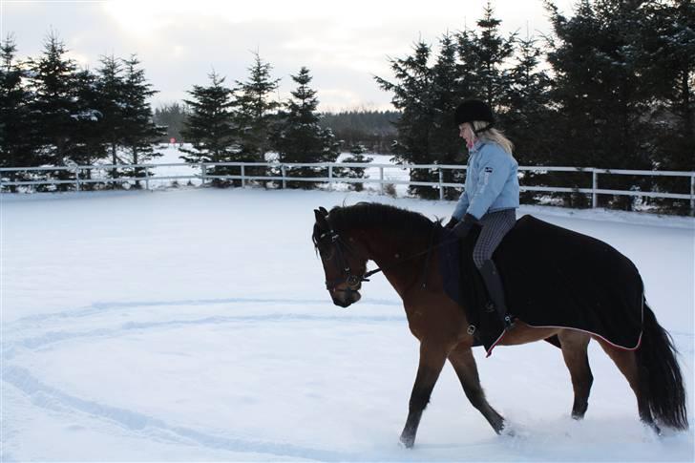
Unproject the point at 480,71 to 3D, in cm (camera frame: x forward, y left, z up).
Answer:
(1861, -397, 479)

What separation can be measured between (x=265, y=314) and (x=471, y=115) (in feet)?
14.1

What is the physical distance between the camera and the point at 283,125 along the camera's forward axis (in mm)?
25562

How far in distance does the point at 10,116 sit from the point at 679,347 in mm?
25129

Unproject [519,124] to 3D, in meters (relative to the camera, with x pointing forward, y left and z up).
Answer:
(18.28, -5.05, 3.13)

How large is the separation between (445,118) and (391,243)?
15150 mm

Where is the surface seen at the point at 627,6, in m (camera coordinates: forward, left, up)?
(14.43, -6.48, 5.21)

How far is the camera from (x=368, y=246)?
4.32 m

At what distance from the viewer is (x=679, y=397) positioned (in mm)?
4086

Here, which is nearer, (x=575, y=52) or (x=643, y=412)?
(x=643, y=412)

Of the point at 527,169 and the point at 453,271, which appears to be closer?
the point at 453,271

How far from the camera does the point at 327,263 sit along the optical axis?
13.9 feet

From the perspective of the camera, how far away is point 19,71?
81.7ft

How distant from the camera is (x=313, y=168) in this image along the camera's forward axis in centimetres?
2472

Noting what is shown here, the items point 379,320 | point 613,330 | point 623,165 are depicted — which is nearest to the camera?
point 613,330

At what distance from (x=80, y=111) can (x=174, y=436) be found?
935 inches

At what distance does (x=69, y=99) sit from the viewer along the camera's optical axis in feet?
81.6

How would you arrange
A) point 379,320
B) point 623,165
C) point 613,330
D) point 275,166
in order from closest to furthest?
point 613,330, point 379,320, point 623,165, point 275,166

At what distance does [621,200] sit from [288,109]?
46.4ft

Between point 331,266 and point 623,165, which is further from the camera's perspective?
point 623,165

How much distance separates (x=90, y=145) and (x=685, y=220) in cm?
2249

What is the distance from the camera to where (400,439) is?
4156mm

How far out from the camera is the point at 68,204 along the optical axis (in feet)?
67.3
